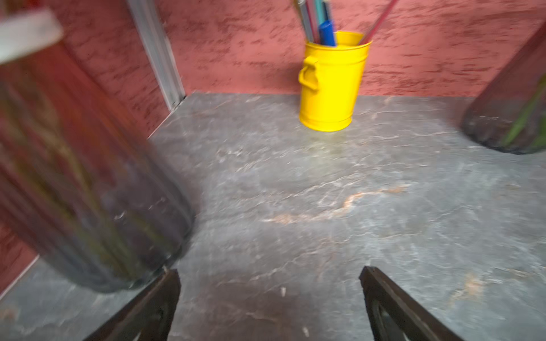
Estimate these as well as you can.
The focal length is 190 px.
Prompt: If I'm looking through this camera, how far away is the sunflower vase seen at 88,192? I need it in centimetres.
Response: around 11.4 centimetres

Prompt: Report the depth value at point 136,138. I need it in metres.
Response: around 0.136 metres

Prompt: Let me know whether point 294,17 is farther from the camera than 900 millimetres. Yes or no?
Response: no

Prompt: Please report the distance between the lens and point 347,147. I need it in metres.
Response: around 0.286 metres

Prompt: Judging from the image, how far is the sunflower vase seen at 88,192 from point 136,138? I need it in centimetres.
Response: around 4.2 centimetres

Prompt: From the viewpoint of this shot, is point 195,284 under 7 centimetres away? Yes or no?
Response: no

